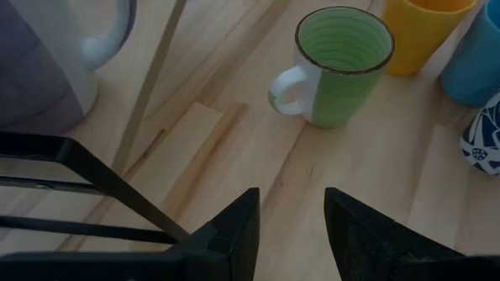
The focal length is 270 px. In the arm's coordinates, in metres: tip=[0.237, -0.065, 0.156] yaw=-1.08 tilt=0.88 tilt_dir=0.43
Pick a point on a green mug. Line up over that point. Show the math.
Green mug: at (344, 62)
Where the gripper would land: (271, 264)
Gap right in the picture ≈ 0.075 m
Gap up in the picture ≈ 0.189 m
Picture right, in the arm's axes = (cos(yaw), sin(yaw)) = (cos(-1.08), sin(-1.08)) = (0.471, -0.882)
Picture up, in the arm's axes = (-sin(yaw), cos(yaw)) = (0.882, 0.471)
Move = gap right * picture right + gap up * picture up = 0.075 * (0.471, -0.882) + 0.189 * (0.882, 0.471) = (0.202, 0.023) m
Goal = tip + move = (0.237, -0.065) + (0.202, 0.023) = (0.439, -0.042) m
Length of the move = sqrt(0.202^2 + 0.023^2) = 0.203 m
Lined up already (within 0.02 m)? 0.203 >= 0.02, so no
